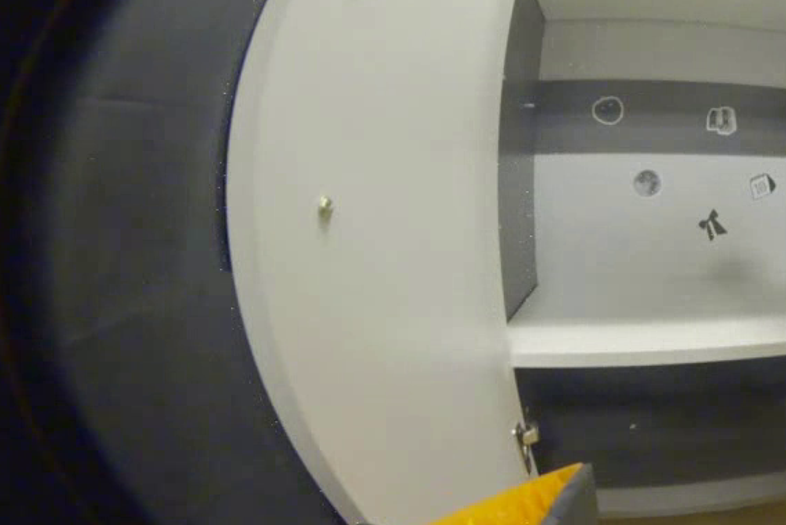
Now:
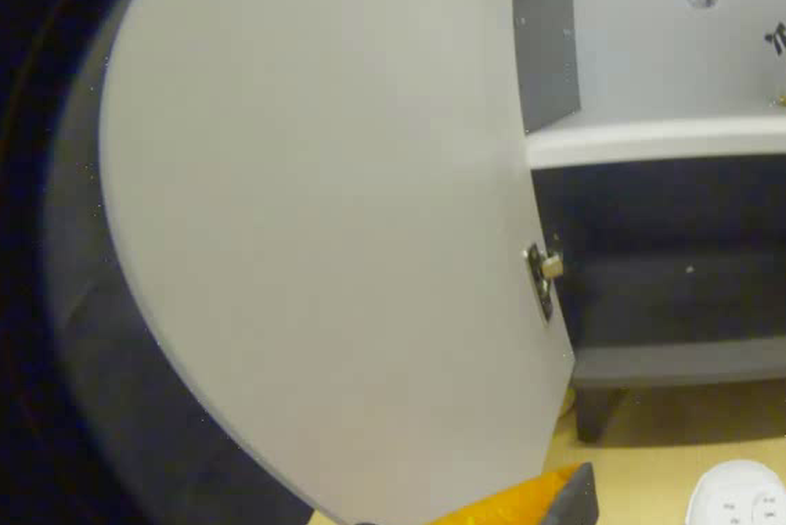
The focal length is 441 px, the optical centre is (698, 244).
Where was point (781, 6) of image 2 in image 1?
[714, 192]
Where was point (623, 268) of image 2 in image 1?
[574, 419]
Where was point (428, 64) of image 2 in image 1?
[453, 312]
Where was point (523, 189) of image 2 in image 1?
[509, 379]
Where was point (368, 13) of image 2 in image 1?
[417, 290]
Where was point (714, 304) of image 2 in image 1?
[655, 453]
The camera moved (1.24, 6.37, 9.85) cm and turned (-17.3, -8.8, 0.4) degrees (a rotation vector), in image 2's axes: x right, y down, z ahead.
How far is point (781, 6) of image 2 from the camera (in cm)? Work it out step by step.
Match in image 1: (714, 192)
Lens distortion: too large to triangulate
Depth by eye ≈ 45.2 cm
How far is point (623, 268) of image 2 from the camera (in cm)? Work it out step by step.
Match in image 1: (574, 419)
Lens distortion: too large to triangulate
Depth by eye ≈ 52.5 cm
